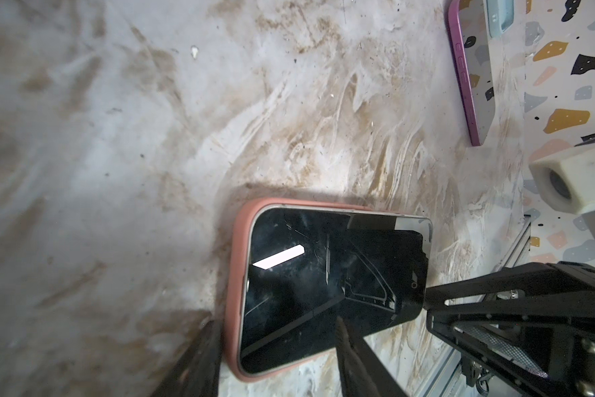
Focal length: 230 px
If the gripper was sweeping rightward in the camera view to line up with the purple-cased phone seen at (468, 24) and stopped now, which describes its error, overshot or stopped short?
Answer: Stopped short
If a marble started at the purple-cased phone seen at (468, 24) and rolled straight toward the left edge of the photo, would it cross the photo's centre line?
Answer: Yes
